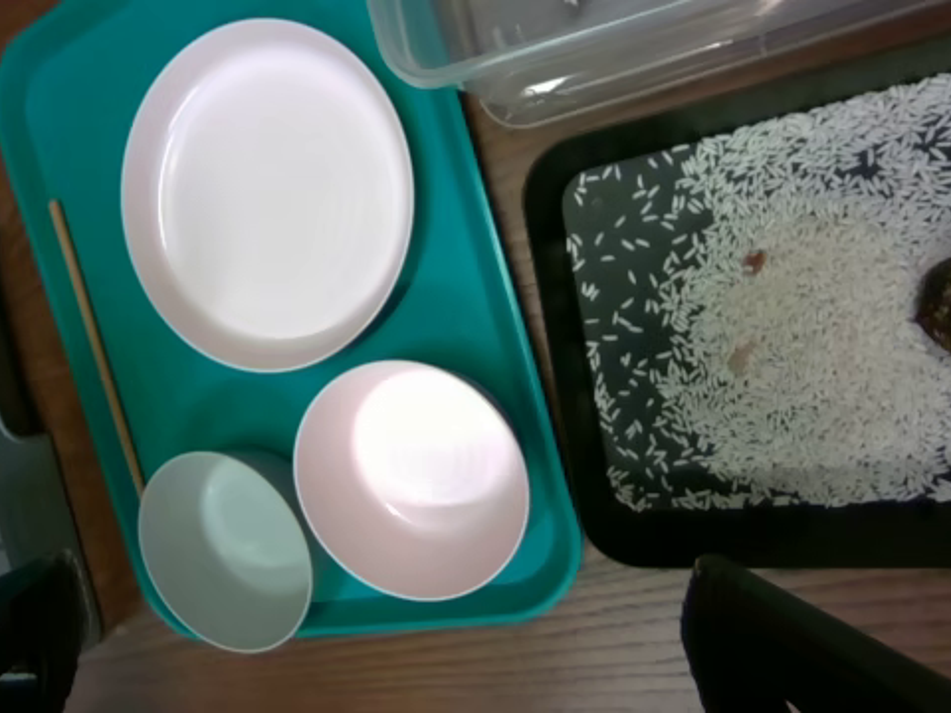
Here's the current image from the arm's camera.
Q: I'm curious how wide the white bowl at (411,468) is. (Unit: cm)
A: 12.3 cm
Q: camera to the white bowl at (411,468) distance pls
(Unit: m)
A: 0.351 m
